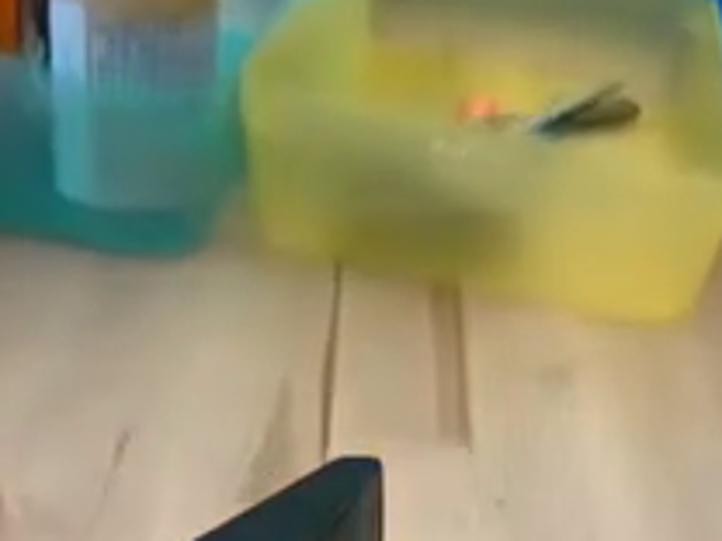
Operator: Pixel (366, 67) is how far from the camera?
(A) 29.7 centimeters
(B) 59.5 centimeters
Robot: B
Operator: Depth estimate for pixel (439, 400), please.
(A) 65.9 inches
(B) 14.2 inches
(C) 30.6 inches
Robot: B
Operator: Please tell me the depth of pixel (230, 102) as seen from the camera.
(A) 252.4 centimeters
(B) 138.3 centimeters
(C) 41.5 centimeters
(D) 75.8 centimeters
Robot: C
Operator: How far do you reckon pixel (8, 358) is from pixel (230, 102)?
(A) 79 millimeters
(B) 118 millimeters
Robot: B
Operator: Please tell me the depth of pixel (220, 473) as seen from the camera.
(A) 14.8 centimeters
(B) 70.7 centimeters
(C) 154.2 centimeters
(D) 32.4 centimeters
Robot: D
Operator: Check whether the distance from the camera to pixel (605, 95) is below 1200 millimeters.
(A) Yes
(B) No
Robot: A
